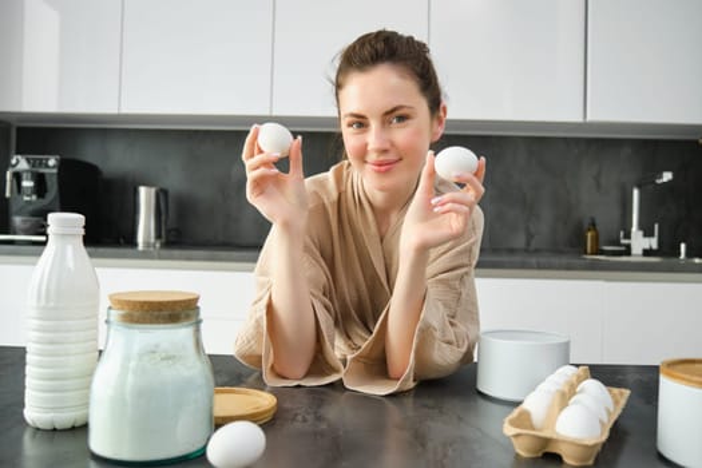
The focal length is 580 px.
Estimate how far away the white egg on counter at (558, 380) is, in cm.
72.6
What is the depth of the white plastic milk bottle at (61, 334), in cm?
67.0
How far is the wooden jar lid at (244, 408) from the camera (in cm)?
75.0
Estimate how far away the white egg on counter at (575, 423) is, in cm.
62.6
